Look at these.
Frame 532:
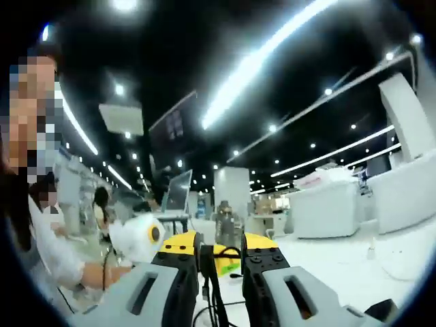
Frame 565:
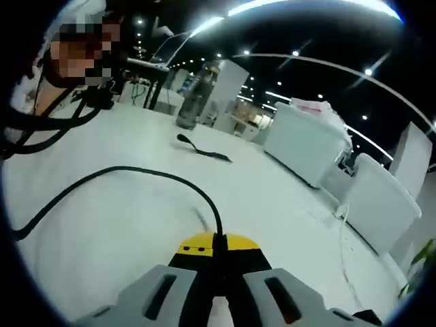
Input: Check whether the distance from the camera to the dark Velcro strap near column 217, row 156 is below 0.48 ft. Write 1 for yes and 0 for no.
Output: 0
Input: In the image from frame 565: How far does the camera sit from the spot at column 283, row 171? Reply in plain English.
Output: It's roughly 1.8 ft from the lens.
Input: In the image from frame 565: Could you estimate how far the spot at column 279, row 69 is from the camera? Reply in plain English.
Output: 11.3 ft.
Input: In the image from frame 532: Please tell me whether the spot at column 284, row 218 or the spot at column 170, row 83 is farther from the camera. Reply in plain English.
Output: The spot at column 284, row 218 is farther.
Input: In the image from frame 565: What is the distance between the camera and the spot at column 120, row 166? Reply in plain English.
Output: The camera is 0.4 ft from the spot at column 120, row 166.
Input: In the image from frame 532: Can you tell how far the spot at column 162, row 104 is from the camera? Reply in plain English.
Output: 7.9 ft.
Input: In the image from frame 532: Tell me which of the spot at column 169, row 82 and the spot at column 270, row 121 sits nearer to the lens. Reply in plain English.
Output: The spot at column 169, row 82 is in front.
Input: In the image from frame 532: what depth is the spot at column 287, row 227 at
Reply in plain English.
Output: I'd estimate 6.1 ft.
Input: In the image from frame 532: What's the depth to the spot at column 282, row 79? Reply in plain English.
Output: It's about 6.8 ft away.
